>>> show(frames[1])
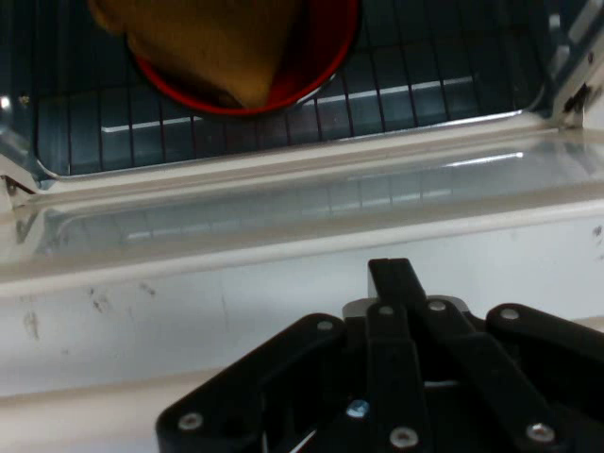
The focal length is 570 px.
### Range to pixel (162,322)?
around 41.2 cm

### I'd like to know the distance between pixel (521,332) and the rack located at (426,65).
around 35.9 cm

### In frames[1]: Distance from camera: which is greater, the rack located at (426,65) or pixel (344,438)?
the rack located at (426,65)

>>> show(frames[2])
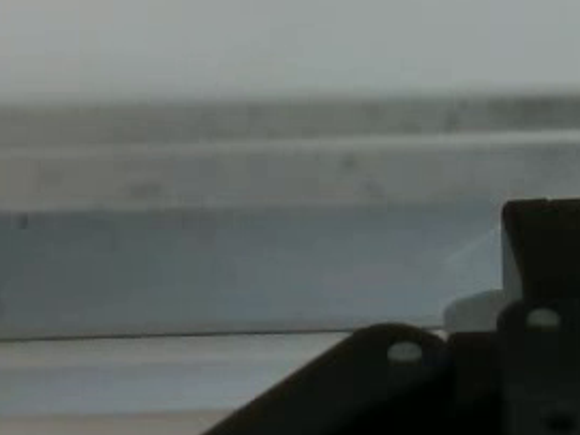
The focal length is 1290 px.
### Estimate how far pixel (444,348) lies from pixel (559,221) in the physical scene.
around 4.2 cm

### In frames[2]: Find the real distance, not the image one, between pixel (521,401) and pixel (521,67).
around 5.2 cm

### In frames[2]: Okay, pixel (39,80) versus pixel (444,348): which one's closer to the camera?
pixel (444,348)

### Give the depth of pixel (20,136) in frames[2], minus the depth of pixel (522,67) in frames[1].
-28.0 cm

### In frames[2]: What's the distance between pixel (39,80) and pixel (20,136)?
around 0.8 cm

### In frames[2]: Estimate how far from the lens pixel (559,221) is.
around 17.6 cm

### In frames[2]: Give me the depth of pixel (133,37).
around 16.4 cm

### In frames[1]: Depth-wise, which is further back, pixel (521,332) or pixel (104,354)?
pixel (104,354)

